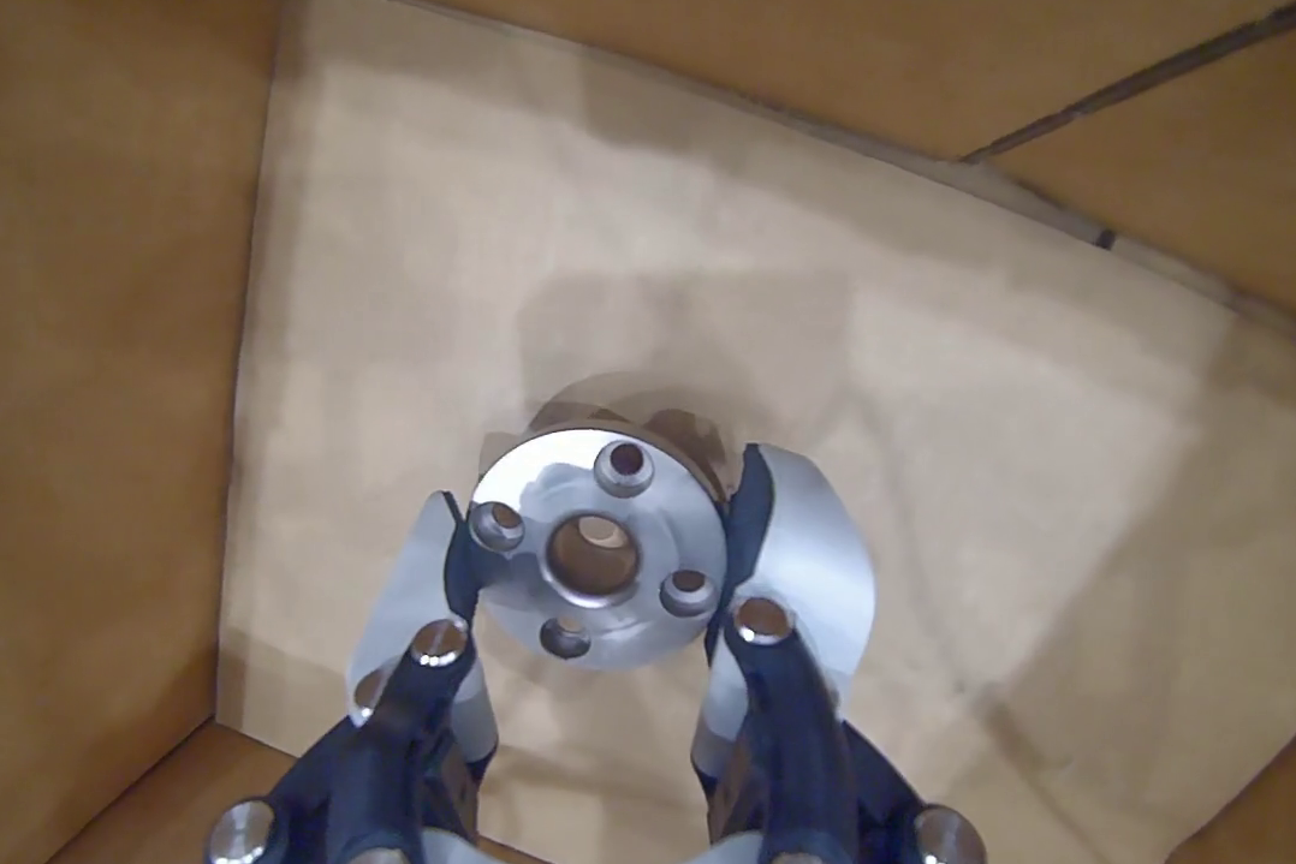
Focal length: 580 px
[request] What gripper opening do I need for the round metal flange at [581, 511]?
[reply] 47 mm.
[request] I'd like the distance from the camera to the round metal flange at [581, 511].
[reply] 108 mm.
